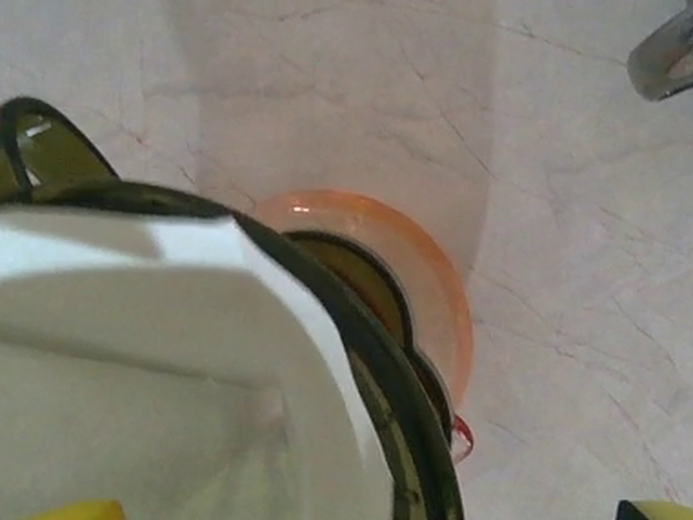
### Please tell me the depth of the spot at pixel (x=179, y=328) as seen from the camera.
About 121 mm.

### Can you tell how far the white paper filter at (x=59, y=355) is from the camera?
About 126 mm.

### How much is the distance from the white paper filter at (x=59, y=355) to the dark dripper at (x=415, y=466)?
About 68 mm.

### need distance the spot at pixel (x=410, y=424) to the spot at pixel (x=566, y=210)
About 171 mm.

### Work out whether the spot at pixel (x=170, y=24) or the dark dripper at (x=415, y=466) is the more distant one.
The spot at pixel (x=170, y=24).

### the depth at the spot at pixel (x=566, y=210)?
About 247 mm.

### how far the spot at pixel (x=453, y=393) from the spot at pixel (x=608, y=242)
About 76 mm.

